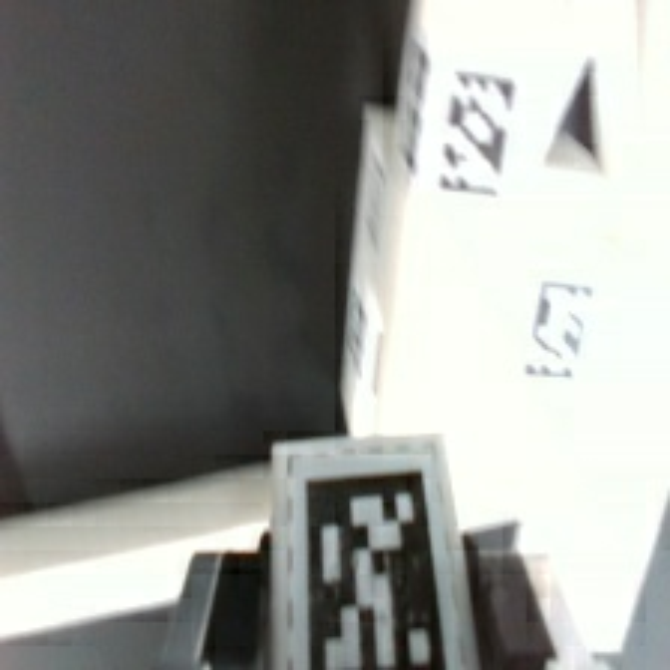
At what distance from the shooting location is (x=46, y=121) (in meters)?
0.212

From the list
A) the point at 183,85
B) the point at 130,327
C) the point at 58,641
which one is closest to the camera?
the point at 183,85

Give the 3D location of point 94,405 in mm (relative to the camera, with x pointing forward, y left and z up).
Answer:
(245, 127, -22)

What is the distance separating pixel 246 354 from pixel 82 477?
0.098m

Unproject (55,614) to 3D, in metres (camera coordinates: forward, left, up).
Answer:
(0.234, 0.140, -0.079)

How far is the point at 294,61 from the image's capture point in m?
0.214

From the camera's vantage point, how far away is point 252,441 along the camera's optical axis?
0.845ft

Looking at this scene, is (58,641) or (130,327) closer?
(130,327)

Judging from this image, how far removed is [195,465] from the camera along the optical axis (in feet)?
0.846

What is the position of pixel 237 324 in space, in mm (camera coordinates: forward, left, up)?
(241, 52, 2)

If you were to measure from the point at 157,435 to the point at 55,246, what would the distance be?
71mm

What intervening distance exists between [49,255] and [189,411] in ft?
0.254

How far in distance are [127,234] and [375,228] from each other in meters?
0.118

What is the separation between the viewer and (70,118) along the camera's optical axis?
21.2cm

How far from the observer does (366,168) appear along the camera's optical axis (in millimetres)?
220

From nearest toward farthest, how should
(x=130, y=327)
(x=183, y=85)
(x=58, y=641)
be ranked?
(x=183, y=85) < (x=130, y=327) < (x=58, y=641)

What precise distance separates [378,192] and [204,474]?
0.131 m

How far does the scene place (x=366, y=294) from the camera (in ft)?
0.717

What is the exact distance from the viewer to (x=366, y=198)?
0.721 ft

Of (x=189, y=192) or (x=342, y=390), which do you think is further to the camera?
(x=342, y=390)

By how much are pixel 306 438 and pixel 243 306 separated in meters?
0.055

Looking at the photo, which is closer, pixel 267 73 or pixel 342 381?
pixel 267 73

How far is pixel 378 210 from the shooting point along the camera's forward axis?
20.5 centimetres
